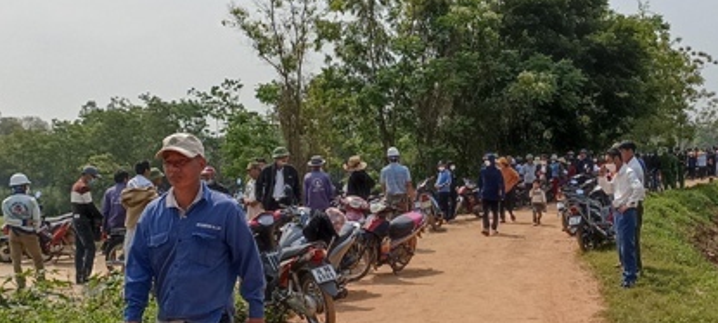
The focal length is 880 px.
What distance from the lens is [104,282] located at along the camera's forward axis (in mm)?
9886

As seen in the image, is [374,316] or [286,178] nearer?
[374,316]

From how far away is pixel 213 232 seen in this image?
4471mm

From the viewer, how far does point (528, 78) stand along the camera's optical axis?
2291cm

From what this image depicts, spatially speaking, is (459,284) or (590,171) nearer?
(459,284)

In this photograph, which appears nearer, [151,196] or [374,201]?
[151,196]

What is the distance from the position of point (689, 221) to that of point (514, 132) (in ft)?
24.8

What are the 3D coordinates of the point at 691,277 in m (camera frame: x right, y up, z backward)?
(4.34, -1.51, -11.23)

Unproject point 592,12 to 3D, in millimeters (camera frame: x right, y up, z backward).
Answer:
(7539, 4804, -28041)

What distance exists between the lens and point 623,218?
402 inches

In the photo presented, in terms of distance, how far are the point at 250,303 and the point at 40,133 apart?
4486 centimetres

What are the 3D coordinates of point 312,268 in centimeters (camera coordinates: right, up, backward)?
(-44, -102, -847)

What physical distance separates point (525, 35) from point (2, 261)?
634 inches

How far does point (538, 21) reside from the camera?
2662cm

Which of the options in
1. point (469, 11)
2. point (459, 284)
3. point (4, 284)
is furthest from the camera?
point (469, 11)

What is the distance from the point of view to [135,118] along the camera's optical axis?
44489mm

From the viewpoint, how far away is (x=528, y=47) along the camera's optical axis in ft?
86.0

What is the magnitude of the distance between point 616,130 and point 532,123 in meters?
3.16

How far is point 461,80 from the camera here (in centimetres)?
2268

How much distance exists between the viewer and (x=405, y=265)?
41.1ft

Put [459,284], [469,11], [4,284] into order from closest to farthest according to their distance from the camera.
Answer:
1. [4,284]
2. [459,284]
3. [469,11]

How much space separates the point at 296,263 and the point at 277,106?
1415cm

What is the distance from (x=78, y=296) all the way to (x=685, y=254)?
9431 mm
